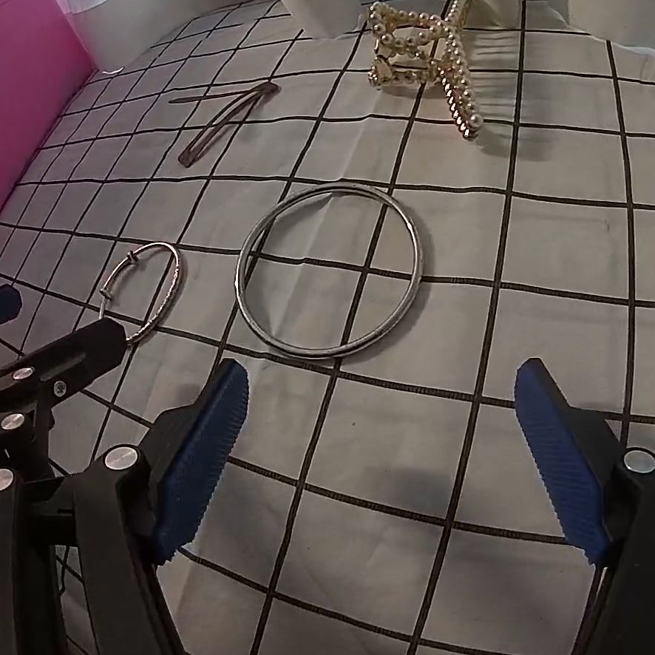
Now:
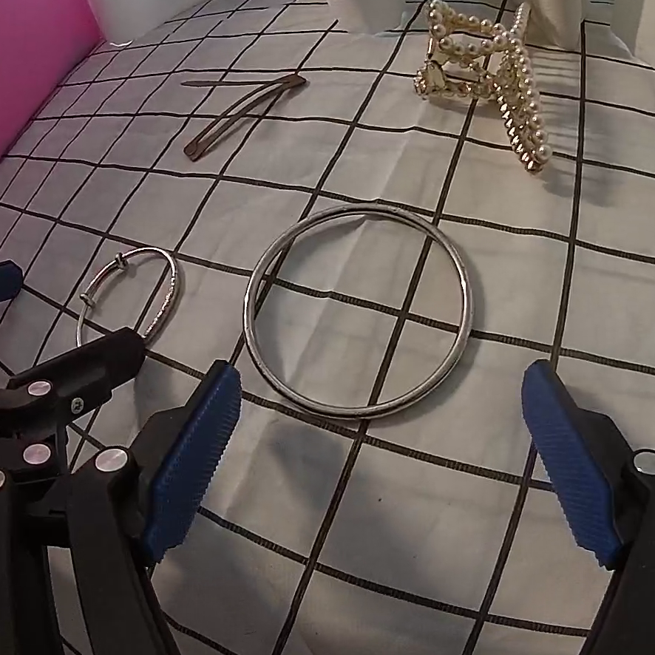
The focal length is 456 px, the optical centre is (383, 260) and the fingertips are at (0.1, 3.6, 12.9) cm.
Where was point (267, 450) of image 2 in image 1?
[260, 393]
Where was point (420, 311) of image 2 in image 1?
[380, 265]
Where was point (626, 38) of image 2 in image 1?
[561, 10]
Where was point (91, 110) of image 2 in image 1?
[92, 134]
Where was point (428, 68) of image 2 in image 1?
[377, 62]
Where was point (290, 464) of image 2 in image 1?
[279, 402]
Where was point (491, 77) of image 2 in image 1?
[435, 62]
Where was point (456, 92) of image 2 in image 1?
[403, 79]
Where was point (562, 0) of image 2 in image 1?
out of view
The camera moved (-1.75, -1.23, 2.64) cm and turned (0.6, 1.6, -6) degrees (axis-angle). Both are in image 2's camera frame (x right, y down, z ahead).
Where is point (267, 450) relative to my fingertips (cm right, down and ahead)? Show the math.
Same point in image 1: (260, 393)
Lens distortion: too large to triangulate
Estimated depth ≈ 12.0 cm
Right of the camera ≈ -3.3 cm
Down from the camera ≈ 5.5 cm
From the fingertips = (right, down, depth) − fingertips = (-3.3, 5.5, 12.0) − (0.1, 3.6, 12.9) = (-3.4, 1.9, -0.9) cm
If I closed now, would that point be between the fingertips? maybe
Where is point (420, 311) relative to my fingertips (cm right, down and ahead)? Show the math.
Same point in image 1: (380, 265)
Lens distortion: small
Corrected for the turn = (380, 265) rotated by (-0.6, -1.6, 6) degrees = (367, 269)
Parallax in x = 367 − 420 = -53 px
Pixels from centre = 367 − 383 = -16 px
Depth = (focal length × move right − pixels from centre × move ahead) ÷ parallax = (456 × (-1.75) − (-16) × 2.64) ÷ (-53) = (-798 − (-42.24)) ÷ (-53) = -755.76 ÷ (-53) = 14.3 cm
Right of the camera = (x − centre x) × depth ÷ focal length = (420 − 383) × 14.3 ÷ 456 = 1.2 cm
Down from the camera = (y − centre y) × depth ÷ focal length = (311 − 260) × 14.3 ÷ 456 = 1.6 cm
From the fingertips = (right, down, depth) − fingertips = (1.2, 1.6, 14.3) − (0.1, 3.6, 12.9) = (1.1, -2.0, 1.4) cm
If I closed now, would that point be between the fingertips? no
